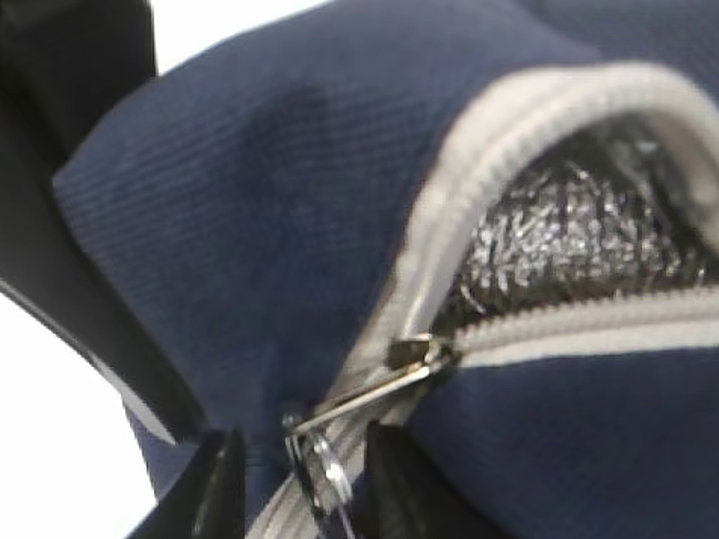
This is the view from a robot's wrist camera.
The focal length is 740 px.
Along its own axes, the gripper should go toward the grey zipper at column 529, row 110 by 2 cm to the right and 6 cm up.
The camera depth at the grey zipper at column 529, row 110 is 8 cm.
